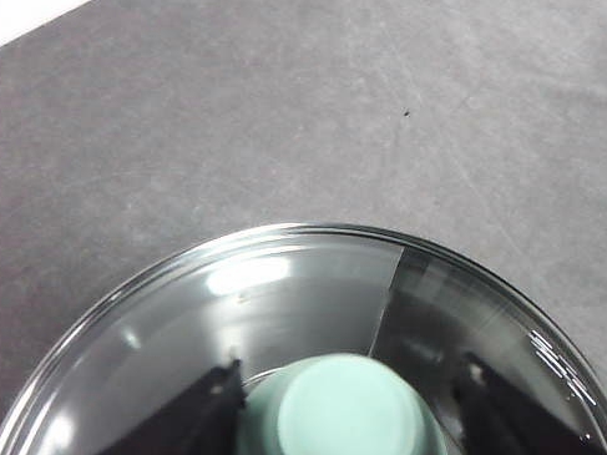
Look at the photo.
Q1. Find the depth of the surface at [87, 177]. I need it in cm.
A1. Looks like 38.4 cm.

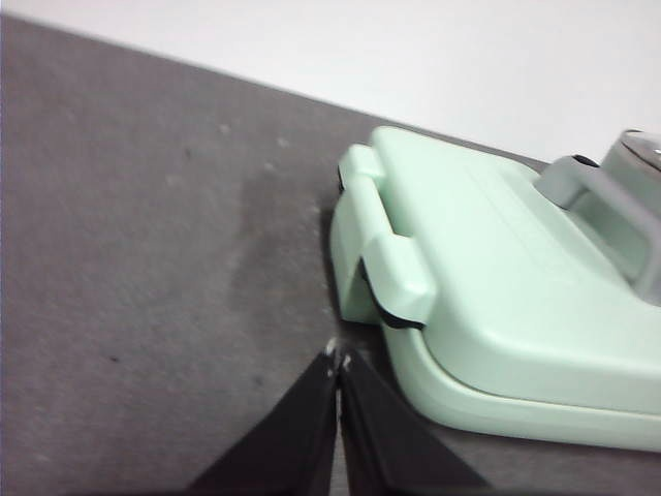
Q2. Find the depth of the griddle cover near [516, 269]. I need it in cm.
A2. Looks like 26.1 cm.

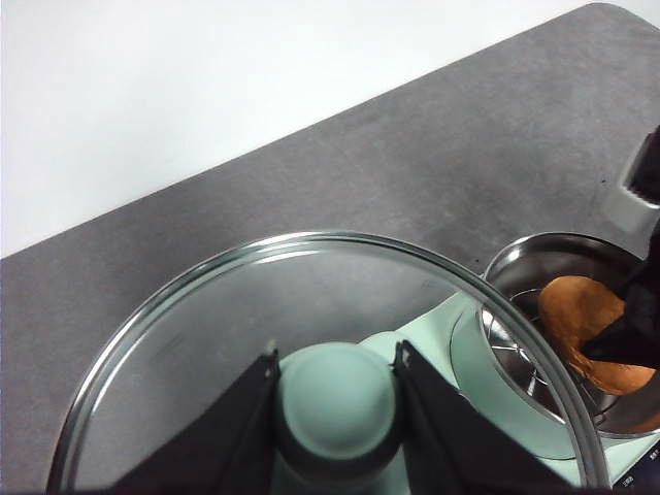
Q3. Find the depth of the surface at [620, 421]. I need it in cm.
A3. Looks like 34.0 cm.

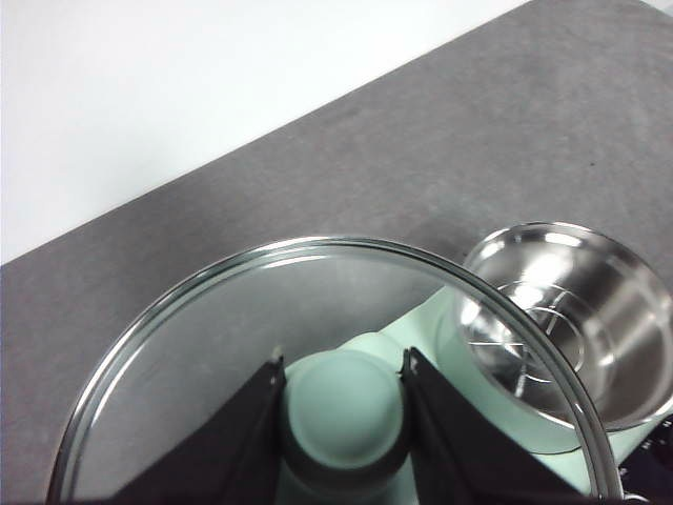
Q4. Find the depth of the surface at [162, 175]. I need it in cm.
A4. Looks like 56.7 cm.

